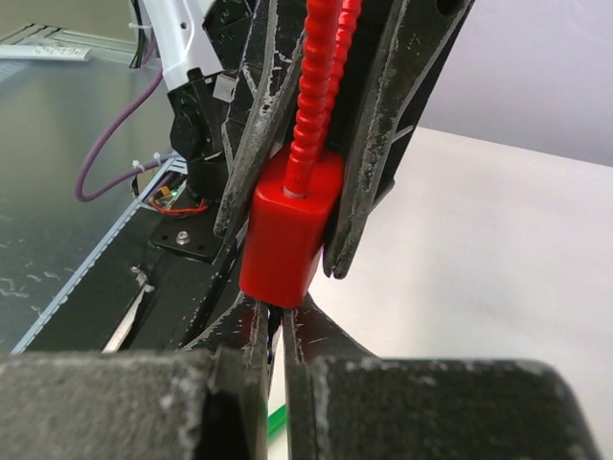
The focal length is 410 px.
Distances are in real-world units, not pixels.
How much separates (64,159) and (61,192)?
0.063 meters

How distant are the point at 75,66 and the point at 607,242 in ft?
2.585

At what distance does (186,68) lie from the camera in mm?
342

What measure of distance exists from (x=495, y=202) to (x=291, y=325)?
0.472 m

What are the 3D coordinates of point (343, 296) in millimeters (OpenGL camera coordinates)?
(34, -63, -393)

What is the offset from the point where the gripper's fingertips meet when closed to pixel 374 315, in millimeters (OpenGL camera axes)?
(72, -60, -233)

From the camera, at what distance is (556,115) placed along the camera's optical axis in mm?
627

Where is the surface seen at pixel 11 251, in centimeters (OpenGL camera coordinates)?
(-29.3, -2.2, -38.8)

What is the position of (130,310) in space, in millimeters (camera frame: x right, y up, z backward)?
(-157, -71, -357)

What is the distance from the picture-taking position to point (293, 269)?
0.095 m

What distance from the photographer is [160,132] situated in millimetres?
546

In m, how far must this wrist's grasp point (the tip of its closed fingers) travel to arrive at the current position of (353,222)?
0.064

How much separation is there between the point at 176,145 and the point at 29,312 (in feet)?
0.657

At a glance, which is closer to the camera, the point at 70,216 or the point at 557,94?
the point at 70,216

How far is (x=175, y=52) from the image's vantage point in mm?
342

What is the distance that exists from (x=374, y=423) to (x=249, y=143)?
74 mm

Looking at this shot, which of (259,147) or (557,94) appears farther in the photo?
(557,94)

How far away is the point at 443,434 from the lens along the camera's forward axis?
0.101 ft

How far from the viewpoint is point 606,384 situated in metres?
0.357

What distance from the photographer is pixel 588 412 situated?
33.9cm

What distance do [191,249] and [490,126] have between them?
1.675ft

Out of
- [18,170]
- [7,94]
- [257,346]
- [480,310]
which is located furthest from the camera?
[7,94]

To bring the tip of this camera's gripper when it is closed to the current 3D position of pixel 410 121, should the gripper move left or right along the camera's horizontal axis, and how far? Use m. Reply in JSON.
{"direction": "right", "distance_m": 0.047}

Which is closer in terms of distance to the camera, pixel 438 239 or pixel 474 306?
pixel 474 306

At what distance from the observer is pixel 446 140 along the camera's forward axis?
588mm

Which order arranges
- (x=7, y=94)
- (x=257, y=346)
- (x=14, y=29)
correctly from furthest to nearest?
(x=14, y=29) → (x=7, y=94) → (x=257, y=346)

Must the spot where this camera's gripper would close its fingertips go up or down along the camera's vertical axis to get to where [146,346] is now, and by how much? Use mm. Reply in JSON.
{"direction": "down", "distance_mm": 80}
